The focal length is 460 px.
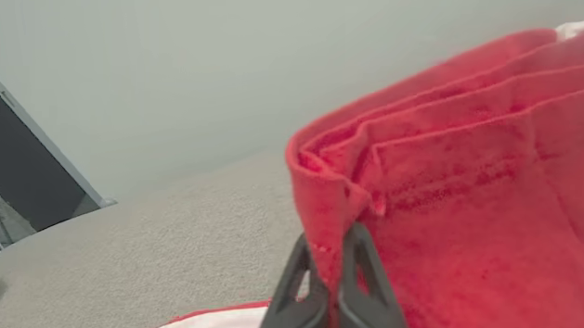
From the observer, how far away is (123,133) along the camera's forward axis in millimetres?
825

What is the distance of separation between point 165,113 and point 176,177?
0.432ft

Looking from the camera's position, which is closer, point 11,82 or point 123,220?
point 123,220

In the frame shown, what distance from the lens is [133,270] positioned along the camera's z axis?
0.365 metres

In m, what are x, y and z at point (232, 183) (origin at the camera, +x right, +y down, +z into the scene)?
(-0.054, 0.019, 0.424)

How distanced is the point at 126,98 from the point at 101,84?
0.143 feet

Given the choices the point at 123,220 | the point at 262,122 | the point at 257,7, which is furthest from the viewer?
the point at 262,122

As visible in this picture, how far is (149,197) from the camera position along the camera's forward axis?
49.0 cm

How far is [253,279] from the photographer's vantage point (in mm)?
280

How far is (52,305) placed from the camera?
0.380 meters

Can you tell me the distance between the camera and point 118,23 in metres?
0.708

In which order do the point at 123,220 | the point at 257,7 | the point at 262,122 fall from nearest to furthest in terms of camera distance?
the point at 123,220
the point at 257,7
the point at 262,122

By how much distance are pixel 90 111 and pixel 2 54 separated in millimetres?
157

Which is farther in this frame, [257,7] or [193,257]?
[257,7]

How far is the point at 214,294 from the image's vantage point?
11.33 inches

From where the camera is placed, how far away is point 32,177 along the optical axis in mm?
1516

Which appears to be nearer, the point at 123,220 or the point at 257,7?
the point at 123,220

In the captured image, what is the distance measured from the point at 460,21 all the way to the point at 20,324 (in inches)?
22.98

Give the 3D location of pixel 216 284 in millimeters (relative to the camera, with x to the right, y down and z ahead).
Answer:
(-48, 78, 294)

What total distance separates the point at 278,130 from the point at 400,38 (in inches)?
9.41

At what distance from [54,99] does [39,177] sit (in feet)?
2.816

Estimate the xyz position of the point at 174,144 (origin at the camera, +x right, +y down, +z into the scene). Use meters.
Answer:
(-0.202, -0.032, 0.813)

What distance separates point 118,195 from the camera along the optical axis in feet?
3.006
